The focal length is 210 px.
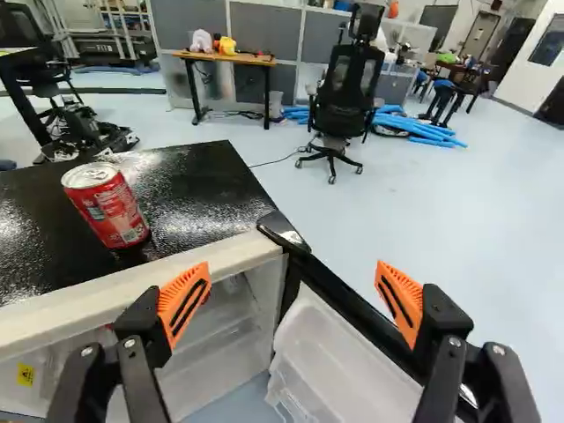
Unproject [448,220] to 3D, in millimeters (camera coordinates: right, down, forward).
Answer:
(1260, 0, 1682)

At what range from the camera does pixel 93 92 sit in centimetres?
310.7

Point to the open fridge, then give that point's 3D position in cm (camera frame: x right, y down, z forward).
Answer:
(198, 181), at (-18.5, -8.0, 42.2)

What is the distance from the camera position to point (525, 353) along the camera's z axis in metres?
0.987

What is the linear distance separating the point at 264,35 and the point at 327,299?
3116 mm

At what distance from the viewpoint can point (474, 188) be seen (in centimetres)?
208.4

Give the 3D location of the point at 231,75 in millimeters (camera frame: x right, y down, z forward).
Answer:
(-768, -1870, 2687)

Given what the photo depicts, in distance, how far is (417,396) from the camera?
0.824 feet

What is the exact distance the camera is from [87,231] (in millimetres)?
313

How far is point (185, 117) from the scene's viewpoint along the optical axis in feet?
8.842

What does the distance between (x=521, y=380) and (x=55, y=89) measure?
3.427 metres

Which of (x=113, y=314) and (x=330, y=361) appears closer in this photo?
(x=113, y=314)

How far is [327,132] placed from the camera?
182.7 centimetres

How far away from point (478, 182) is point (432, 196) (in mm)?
757

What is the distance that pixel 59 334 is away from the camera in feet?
0.708

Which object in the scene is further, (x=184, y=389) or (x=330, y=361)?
(x=184, y=389)

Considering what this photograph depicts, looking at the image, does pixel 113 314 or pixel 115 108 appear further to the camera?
pixel 115 108

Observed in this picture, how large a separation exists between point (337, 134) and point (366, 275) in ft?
3.979
